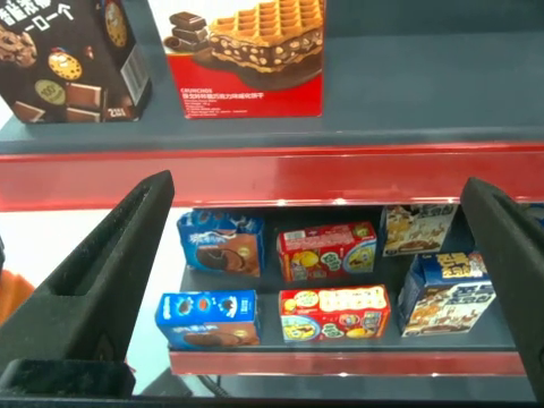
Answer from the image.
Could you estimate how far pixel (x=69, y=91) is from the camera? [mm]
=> 247 millimeters
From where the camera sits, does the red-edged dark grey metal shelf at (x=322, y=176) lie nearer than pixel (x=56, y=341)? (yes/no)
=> No
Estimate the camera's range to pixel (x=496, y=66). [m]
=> 0.283 meters
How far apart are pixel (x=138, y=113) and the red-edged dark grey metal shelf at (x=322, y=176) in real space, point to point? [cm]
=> 13.4 centimeters
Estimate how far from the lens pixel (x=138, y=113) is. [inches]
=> 10.3 inches
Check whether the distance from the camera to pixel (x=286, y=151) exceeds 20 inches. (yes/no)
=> No
